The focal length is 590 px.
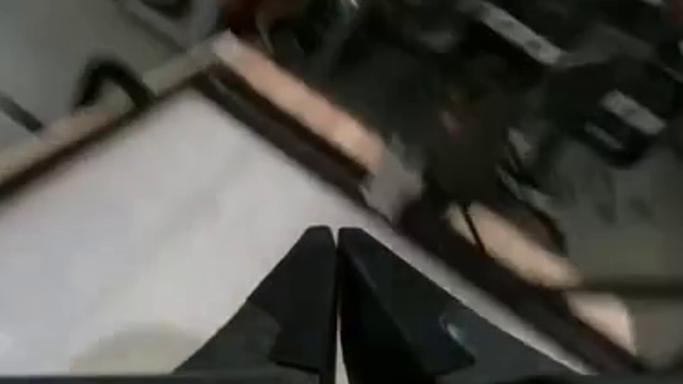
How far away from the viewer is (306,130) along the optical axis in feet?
2.949

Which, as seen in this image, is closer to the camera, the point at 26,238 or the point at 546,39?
the point at 546,39

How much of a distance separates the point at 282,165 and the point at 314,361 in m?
0.762

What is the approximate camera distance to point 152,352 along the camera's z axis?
0.520 m

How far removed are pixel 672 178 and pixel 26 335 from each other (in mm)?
4142

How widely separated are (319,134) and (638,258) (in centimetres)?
246.5

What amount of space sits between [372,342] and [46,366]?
0.466 meters

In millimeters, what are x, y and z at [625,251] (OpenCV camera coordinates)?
(1300, 269, 2904)

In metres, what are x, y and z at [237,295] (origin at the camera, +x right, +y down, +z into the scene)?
(-0.110, 0.107, 0.617)

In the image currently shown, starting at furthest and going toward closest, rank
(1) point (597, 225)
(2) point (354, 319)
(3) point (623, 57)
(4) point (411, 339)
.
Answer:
(1) point (597, 225), (3) point (623, 57), (2) point (354, 319), (4) point (411, 339)

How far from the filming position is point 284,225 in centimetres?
73.3

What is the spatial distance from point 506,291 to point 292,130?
37.8 cm

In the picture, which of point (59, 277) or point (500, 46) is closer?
point (500, 46)

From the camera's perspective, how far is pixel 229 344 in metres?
0.065

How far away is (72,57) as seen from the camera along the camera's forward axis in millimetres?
2049

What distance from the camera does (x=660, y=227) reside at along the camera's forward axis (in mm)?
3282

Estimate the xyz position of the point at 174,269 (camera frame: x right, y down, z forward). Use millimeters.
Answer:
(-171, 79, 595)

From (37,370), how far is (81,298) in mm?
78

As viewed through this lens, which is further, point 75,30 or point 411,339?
point 75,30

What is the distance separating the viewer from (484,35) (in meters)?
0.339

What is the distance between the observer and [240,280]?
63.2 centimetres

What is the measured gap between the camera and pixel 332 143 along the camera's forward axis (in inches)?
35.80

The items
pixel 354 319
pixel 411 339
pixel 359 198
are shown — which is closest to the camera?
pixel 411 339
